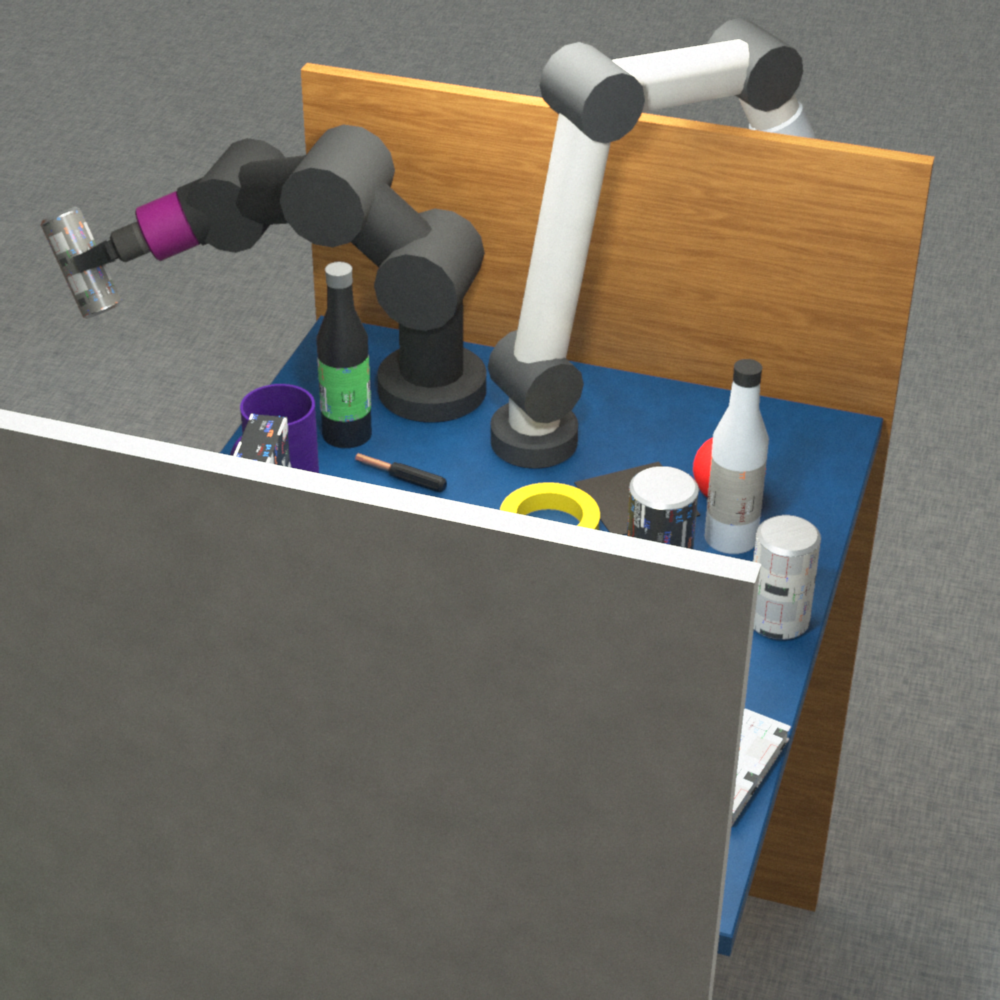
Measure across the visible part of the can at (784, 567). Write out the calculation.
Physical span: about 13.2 cm
Endpoints: (776, 638), (791, 516)
Span in pixels = sqrt((791 - 776)^2 + (638 - 516)^2) = 123 px
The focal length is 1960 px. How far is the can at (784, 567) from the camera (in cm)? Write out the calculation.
Depth = focal length * physical span / span in pixels = 1960 * 13.2 / 123 = 210.3 cm
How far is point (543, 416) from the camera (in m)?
2.278
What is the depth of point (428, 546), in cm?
135.1
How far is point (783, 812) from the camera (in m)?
2.869
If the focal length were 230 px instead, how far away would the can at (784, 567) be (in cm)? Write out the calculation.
Depth = focal length * physical span / span in pixels = 230 * 13.2 / 123 = 24.7 cm
